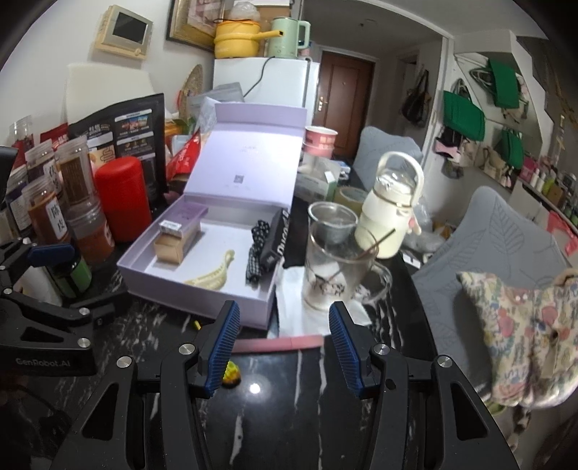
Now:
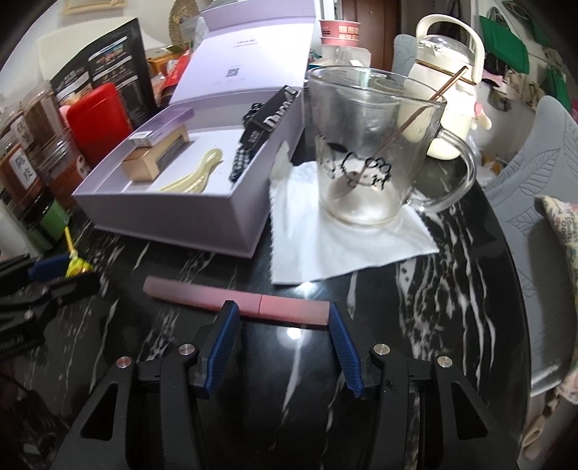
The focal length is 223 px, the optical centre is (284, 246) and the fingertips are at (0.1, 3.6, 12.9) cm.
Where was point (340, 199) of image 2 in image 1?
[315, 297]
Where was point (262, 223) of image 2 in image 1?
[270, 310]
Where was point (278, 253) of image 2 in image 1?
[282, 328]
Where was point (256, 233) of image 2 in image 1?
[268, 316]
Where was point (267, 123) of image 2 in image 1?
[279, 252]
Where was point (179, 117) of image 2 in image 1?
[199, 215]
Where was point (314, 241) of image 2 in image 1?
[300, 320]
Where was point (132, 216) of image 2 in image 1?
[171, 295]
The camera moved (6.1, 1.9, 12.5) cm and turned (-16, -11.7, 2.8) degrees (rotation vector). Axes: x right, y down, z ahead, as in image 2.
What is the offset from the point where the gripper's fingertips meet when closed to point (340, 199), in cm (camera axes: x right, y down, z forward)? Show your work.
Match in image 1: (315, 297)
Lens distortion: too large to triangulate
Depth by eye ≈ 14.8 cm
Right of the camera ≈ 3.9 cm
Down from the camera ≈ -3.3 cm
Offset = (right, down, depth) - fingertips = (3.9, -3.3, 14.8) - (0.1, 3.6, 12.9) = (3.8, -6.9, 1.9) cm
Between the fingers? no
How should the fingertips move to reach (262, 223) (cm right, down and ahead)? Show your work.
Match in image 1: (270, 310)
Lens distortion: small
Without the rotation = (270, 310) rotated by (16, 11.7, -2.8) degrees = (317, 246)
Shift in x = 317 - 262 = 55 px
Pixels from centre = 317 - 284 = 33 px
Depth = (focal length · move right - pixels from centre · move ahead) / shift = (223 · 6.1 - 33 · 12.5) / 55 = (1360.3 - 412.5) / 55 = 947.8 / 55 = 17.2 cm
Right of the camera = (x - centre x) · depth / focal length = (262 - 284) · 17.2 / 223 = -1.7 cm
Down from the camera = (y - centre y) · depth / focal length = (223 - 246) · 17.2 / 223 = -1.8 cm
Offset = (right, down, depth) - fingertips = (-1.7, -1.8, 17.2) - (0.1, 3.6, 12.9) = (-1.8, -5.4, 4.3) cm
Between the fingers? no
